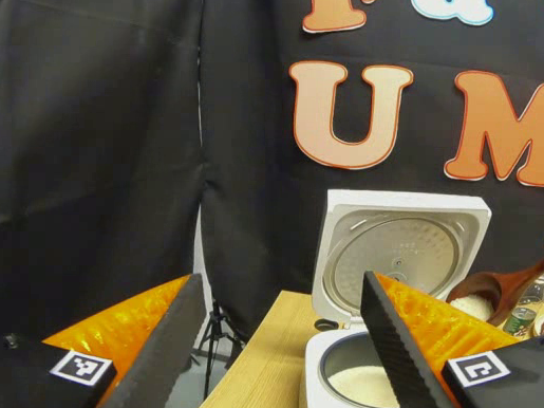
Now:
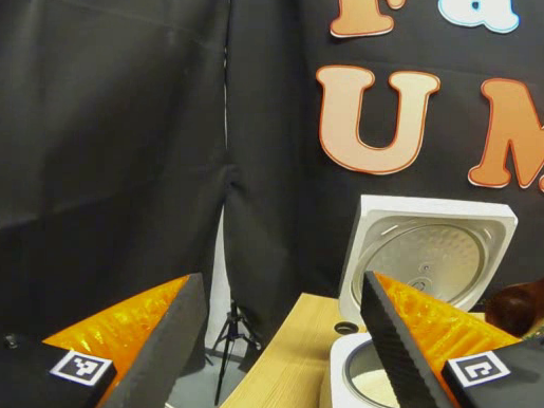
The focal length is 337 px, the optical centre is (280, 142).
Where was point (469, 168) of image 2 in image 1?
[445, 161]
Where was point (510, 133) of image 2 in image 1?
[486, 125]
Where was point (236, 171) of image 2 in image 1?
[211, 169]
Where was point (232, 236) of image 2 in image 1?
[210, 234]
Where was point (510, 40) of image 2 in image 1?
[484, 33]
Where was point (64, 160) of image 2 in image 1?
[37, 161]
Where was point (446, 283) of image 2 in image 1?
[421, 278]
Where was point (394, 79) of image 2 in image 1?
[367, 74]
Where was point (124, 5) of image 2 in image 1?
[94, 6]
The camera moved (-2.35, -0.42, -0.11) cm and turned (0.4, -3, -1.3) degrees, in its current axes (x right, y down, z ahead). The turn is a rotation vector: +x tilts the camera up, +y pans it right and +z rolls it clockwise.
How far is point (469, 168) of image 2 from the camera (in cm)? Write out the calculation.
In image 1: (445, 161)
Lens distortion: too large to triangulate
Estimated depth ≈ 78.5 cm
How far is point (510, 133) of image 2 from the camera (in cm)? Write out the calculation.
In image 1: (486, 125)
Lens distortion: too large to triangulate
Estimated depth ≈ 73.9 cm
